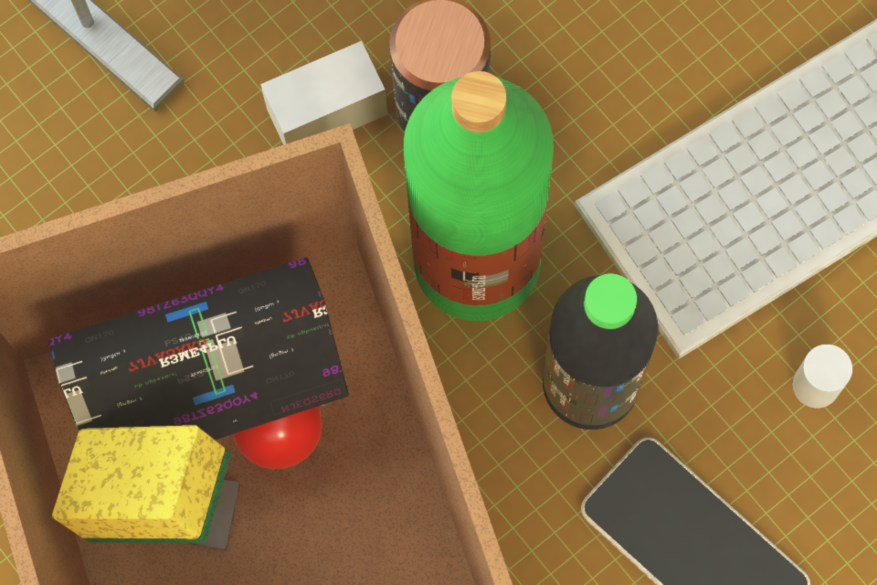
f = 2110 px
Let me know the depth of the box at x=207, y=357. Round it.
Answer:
Around 1.3 meters.
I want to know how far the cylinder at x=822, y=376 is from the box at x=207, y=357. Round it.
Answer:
Around 0.4 meters.
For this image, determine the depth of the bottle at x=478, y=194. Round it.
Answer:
Around 1.2 meters.
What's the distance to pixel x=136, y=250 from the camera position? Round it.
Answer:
Around 1.3 meters.
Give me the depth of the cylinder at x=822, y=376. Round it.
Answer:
Around 1.4 meters.
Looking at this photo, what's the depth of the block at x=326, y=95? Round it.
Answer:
Around 1.4 meters.
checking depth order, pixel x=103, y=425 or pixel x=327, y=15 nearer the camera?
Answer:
Pixel x=103, y=425.
